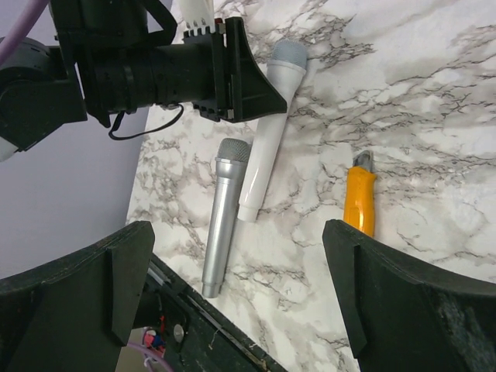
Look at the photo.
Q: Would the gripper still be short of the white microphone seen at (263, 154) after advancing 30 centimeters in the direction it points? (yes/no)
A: No.
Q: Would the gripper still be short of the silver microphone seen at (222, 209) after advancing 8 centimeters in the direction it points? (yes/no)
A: Yes.
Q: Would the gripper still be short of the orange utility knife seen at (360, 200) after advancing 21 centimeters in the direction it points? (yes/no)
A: No.
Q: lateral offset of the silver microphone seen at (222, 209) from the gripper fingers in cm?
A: 3.1 centimeters left.
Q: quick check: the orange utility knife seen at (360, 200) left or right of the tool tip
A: Right.
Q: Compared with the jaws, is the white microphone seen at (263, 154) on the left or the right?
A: Right.
